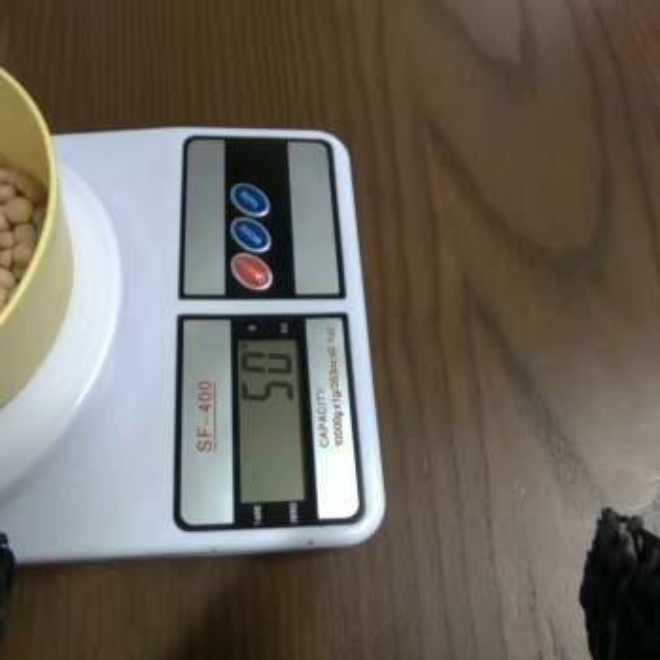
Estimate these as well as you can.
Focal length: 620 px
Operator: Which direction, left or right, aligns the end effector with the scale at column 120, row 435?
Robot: left
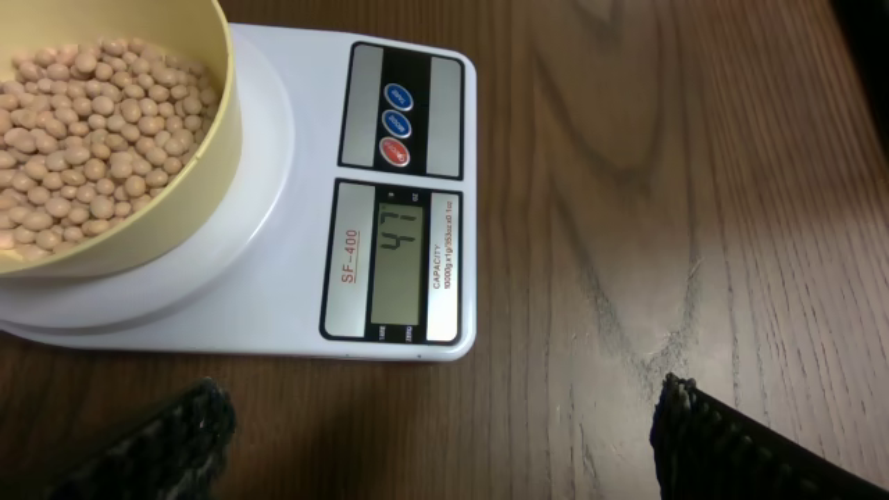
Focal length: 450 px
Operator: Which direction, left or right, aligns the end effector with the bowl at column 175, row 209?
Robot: left
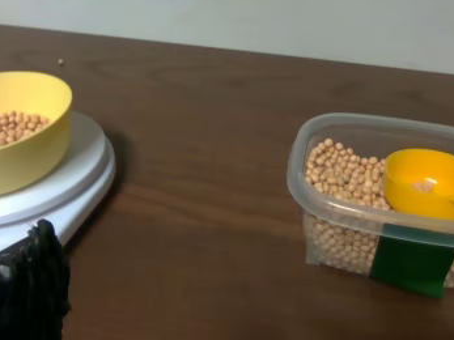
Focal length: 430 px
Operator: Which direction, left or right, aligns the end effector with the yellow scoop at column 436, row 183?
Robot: right
